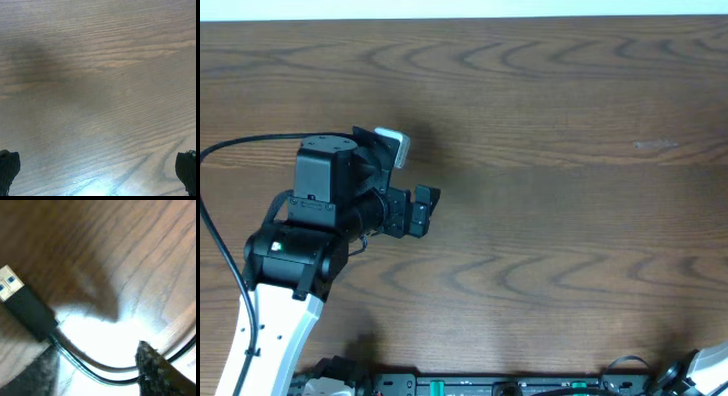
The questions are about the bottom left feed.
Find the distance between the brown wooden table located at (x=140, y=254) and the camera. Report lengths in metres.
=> ~0.100 metres
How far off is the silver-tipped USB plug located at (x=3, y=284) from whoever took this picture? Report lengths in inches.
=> ~3.4 inches
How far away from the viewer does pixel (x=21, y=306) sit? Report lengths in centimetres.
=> ~9.0 centimetres
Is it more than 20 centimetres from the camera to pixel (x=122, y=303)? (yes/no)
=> no
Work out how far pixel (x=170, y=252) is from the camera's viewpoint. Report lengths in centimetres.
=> ~10.5 centimetres
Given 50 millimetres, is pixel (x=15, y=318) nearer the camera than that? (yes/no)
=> no
